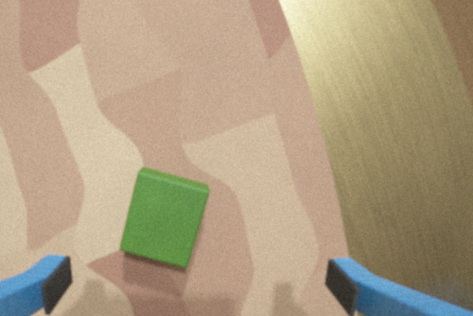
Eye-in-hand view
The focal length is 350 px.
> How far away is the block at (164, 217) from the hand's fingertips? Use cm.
5 centimetres.
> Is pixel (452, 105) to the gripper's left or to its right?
Right.
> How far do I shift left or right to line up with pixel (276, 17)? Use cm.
Right by 4 centimetres.
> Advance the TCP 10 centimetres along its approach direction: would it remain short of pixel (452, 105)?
No.
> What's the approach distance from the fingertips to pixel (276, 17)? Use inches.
3 inches.
